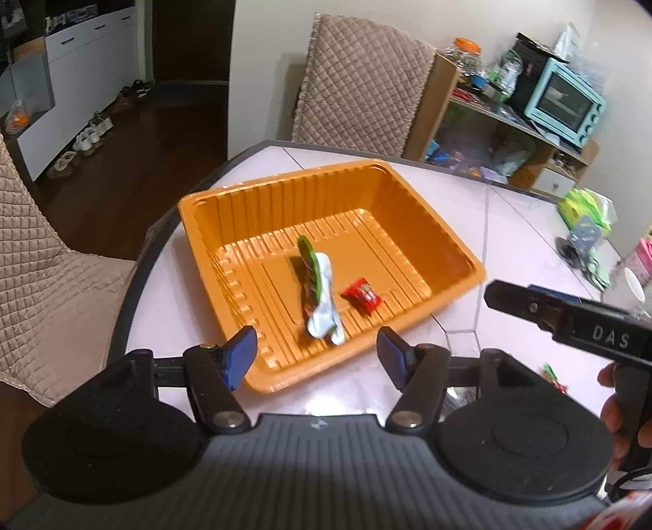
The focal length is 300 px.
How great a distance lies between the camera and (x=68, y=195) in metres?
1.293

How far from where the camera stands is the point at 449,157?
3.485 feet

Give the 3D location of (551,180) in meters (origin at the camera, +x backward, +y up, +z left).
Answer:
(-1.056, 0.354, -1.065)

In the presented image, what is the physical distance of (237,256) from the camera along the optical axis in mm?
337

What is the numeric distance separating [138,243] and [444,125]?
1.507 metres

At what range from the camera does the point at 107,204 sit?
1308 millimetres

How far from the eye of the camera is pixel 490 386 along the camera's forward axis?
6.9 centimetres

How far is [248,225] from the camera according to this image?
34.3 centimetres

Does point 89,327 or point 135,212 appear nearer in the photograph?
point 89,327

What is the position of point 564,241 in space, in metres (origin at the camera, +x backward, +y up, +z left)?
(-0.514, 0.036, -0.549)

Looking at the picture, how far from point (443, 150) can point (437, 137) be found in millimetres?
155

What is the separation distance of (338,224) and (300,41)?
3.377 ft

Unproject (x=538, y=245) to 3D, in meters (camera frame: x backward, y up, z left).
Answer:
(-0.482, 0.024, -0.432)

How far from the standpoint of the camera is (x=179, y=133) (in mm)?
1795

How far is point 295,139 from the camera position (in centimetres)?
108.5

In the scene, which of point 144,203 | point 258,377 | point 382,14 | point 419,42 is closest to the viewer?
point 258,377

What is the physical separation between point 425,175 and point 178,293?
1.535ft

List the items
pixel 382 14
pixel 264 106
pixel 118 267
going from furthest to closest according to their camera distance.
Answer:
pixel 264 106 > pixel 382 14 > pixel 118 267

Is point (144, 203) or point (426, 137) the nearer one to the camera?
point (426, 137)

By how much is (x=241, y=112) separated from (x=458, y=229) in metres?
1.173

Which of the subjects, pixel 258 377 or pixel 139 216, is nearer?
pixel 258 377

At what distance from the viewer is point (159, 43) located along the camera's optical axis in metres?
2.020

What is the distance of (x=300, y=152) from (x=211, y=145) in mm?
1488
